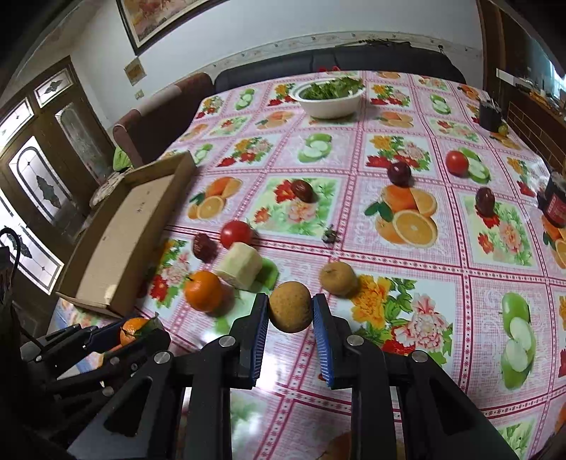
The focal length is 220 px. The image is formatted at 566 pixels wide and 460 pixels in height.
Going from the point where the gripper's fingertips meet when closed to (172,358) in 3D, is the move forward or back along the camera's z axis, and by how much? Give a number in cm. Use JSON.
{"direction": "back", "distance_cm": 6.6}

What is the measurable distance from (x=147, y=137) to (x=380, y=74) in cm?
138.5

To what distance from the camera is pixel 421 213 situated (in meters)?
0.19

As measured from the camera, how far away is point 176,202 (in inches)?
12.04

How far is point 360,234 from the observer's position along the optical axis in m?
0.20

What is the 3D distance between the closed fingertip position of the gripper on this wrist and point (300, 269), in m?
0.06

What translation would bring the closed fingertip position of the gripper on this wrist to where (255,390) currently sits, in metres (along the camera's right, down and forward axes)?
(-0.025, 0.070, 0.002)

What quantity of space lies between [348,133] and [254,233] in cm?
22.7

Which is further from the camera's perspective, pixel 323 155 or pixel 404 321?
pixel 323 155

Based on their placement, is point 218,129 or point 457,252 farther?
point 218,129

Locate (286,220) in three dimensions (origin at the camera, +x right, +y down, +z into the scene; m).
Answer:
(-0.003, -0.025, 0.230)

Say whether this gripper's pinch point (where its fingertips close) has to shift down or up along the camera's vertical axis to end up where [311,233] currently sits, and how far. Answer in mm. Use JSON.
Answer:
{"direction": "up", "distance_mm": 47}

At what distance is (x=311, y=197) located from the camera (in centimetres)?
24.2

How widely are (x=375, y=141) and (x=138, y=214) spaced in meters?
0.41

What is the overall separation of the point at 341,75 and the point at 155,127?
1301 millimetres

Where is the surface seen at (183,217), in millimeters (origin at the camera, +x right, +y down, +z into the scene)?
(-149, -37, 281)

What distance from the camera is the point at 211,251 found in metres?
0.22

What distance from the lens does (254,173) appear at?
0.30 m

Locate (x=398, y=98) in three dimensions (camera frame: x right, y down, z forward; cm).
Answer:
(24.5, -32.3, 36.1)

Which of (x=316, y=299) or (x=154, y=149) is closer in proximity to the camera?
(x=316, y=299)

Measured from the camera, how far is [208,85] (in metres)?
1.42

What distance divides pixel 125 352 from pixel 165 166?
1.233ft

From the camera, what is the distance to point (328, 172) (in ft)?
0.86

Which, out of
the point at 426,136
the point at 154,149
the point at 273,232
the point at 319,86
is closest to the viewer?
the point at 273,232

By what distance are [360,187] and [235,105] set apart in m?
0.46

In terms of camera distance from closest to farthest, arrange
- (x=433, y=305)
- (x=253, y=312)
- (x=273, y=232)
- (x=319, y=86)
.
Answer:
1. (x=253, y=312)
2. (x=433, y=305)
3. (x=273, y=232)
4. (x=319, y=86)

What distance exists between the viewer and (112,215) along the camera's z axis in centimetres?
34.4
